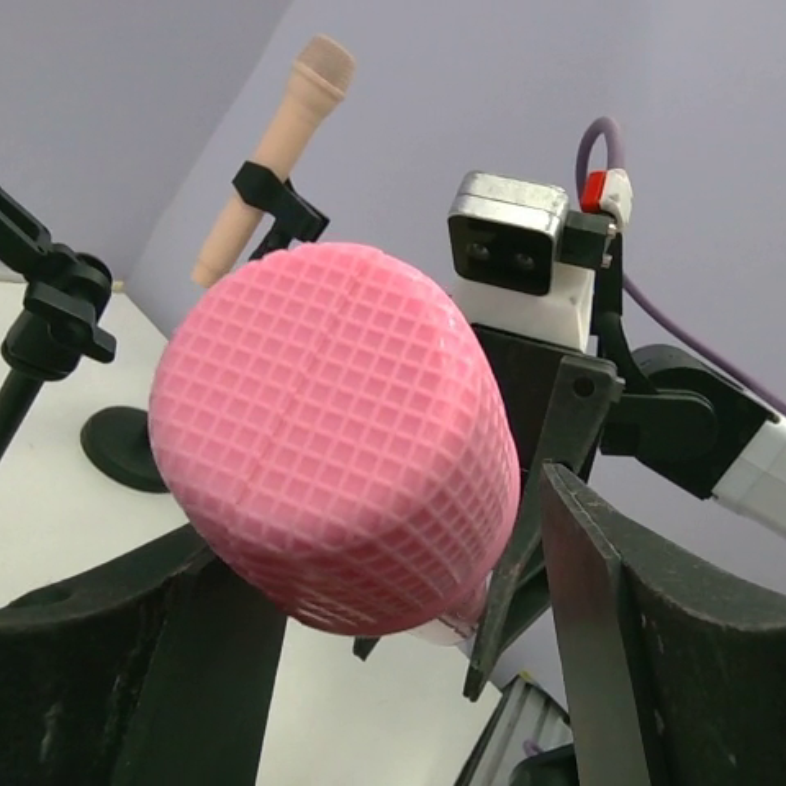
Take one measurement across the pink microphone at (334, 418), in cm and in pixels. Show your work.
Actual span ≈ 5.4 cm
Edge pixels: (334, 244), (334, 632)
Apparent span = 632 − 244 = 388 px
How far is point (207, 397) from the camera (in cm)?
7.1
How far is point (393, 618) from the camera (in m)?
0.09
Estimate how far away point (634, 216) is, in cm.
67.2
